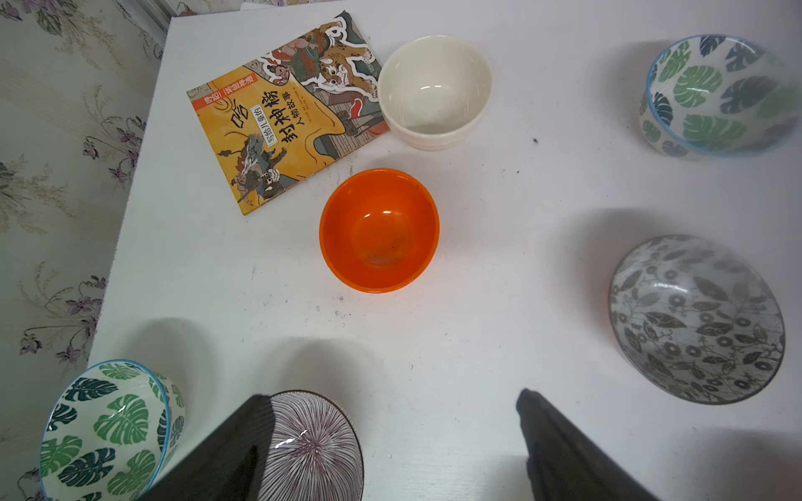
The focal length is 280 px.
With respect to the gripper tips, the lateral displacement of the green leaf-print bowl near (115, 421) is 285 mm left.
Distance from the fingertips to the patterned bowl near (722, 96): 428 mm.
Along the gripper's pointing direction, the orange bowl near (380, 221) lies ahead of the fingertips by 208 mm.
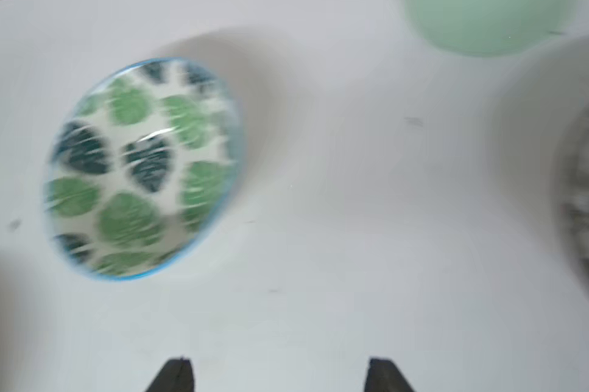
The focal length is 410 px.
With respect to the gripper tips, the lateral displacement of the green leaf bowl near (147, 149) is 87 mm left.
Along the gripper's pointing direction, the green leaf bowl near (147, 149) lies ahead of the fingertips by 190 mm.
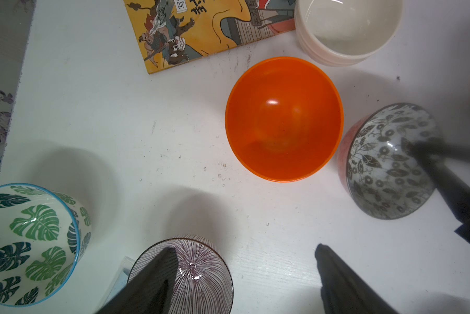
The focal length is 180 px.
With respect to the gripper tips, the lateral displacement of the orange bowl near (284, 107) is 46 mm right.
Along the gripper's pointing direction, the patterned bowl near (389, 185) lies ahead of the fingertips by 119 mm.
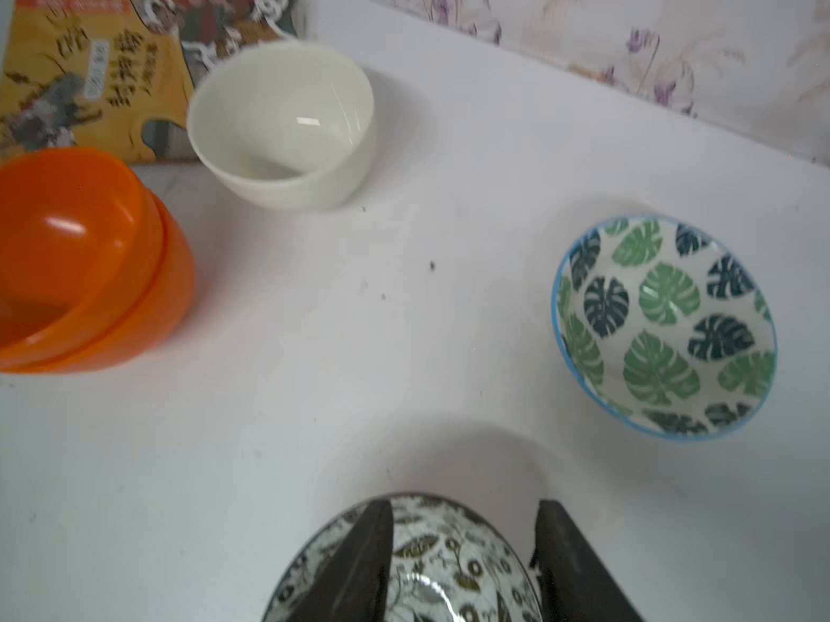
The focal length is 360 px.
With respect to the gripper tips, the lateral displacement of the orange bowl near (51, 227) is 236 mm left.
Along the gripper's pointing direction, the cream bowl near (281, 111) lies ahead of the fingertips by 240 mm.
